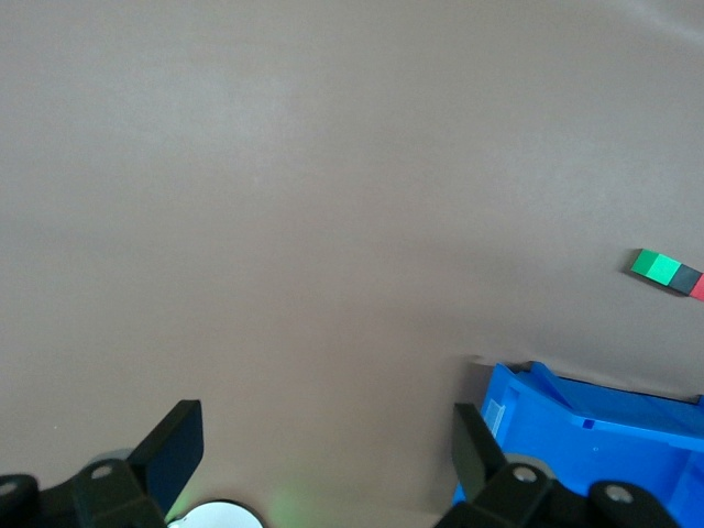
Measured from the camera, the point at 238,384 is 625 mm away.
In this image, the depth of the black cube at 686,277 is roughly 565 mm.
The green cube at 660,266 appears at a camera distance of 564 mm.
In this image, the depth of the point at 156,277 is roughly 595 mm.
As the crow flies, the point at 156,277 to the point at 90,105 is 240 mm.
The distance from the camera to the point at 404,270 is 593 mm.
A string stretched from the point at 404,270 to the black cube at 686,277 would measure 377 mm.
The distance of the point at 109,229 from the green cube at 660,266 is about 747 mm.
